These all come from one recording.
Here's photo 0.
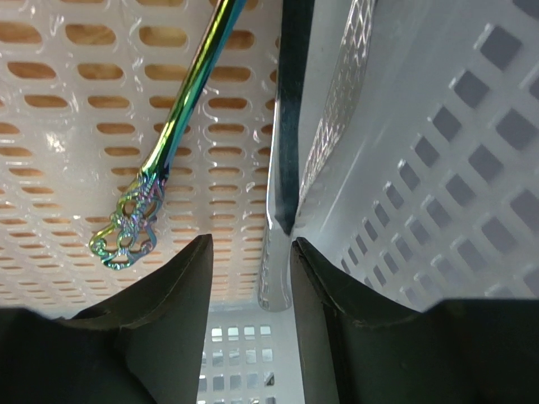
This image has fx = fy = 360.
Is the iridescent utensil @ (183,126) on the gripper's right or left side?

Left

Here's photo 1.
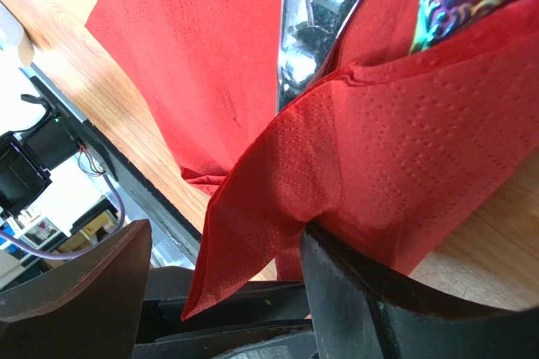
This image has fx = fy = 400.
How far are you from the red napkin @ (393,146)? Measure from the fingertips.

About 3.2 in

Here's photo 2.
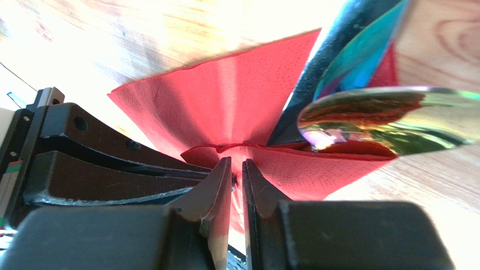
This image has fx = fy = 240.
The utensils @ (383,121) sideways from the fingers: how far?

2.0 in to the right

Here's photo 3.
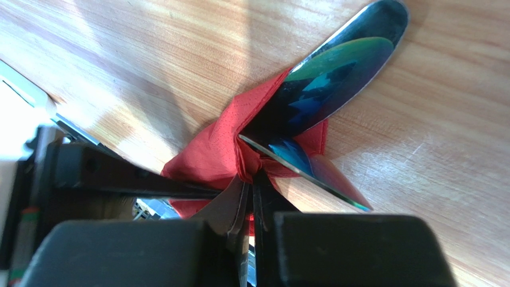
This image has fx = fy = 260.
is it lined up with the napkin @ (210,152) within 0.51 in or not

No

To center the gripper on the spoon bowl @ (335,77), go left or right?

Right

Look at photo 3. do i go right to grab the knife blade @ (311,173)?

Yes

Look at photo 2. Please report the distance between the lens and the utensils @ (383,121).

About 3.3 in

